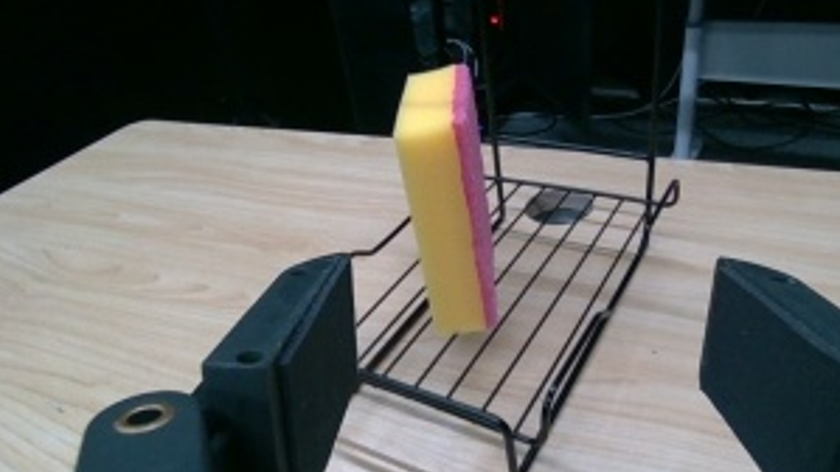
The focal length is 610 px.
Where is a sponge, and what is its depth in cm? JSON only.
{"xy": [436, 130], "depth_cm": 23.7}
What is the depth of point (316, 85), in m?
1.499
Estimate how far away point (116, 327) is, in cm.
40.4
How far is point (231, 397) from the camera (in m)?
0.070
